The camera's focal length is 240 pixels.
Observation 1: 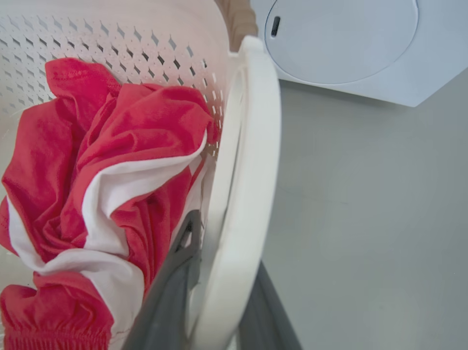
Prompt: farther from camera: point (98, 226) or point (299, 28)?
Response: point (299, 28)

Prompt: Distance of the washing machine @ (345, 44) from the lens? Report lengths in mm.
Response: 207 mm

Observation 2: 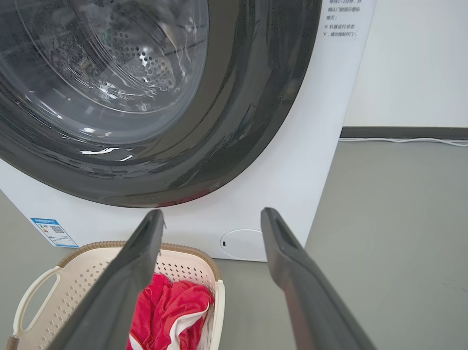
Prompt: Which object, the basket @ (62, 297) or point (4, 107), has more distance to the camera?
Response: the basket @ (62, 297)

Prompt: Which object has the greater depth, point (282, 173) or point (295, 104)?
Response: point (282, 173)

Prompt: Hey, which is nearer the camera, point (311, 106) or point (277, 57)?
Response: point (277, 57)

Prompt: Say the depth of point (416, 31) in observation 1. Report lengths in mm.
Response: 184 mm

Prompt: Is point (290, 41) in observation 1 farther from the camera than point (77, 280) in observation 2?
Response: no

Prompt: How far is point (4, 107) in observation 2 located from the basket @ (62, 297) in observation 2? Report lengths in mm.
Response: 334 mm

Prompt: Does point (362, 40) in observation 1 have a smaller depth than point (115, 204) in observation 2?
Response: yes

